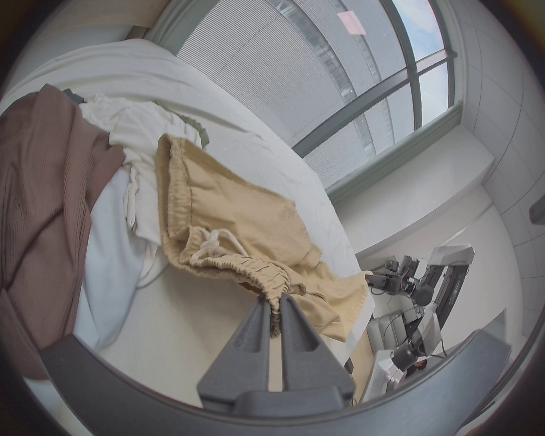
Query: Distance from camera to the point at 236,229: does it exceed 20 inches?
1) No
2) Yes
Result: 1) No
Query: Length of the straight line joining the point at 182,132 and the point at 251,109?
1) 26.5 inches
2) 42.9 inches
3) 16.4 inches
4) 69.5 inches
Result: 2) 42.9 inches
Query: distance camera the point at 174,241
1) 9.3 inches
2) 13.9 inches
3) 6.2 inches
4) 4.1 inches
Result: 3) 6.2 inches
Query: Guess how far the point at 182,132 is from the lens.
1) 8.9 inches
2) 5.2 inches
Result: 1) 8.9 inches
Query: Say which is more distant from the camera: the point at 254,150 or the point at 251,109.
1) the point at 251,109
2) the point at 254,150
Result: 1) the point at 251,109
Query: How much distance separates the camera from the point at 201,130?
1) 2.4 inches
2) 11.4 inches
3) 5.2 inches
Result: 2) 11.4 inches
Query: Estimate the camera's range to the point at 193,301.
1) 1.1 inches
2) 3.5 inches
3) 1.9 inches
4) 6.3 inches
Result: 4) 6.3 inches
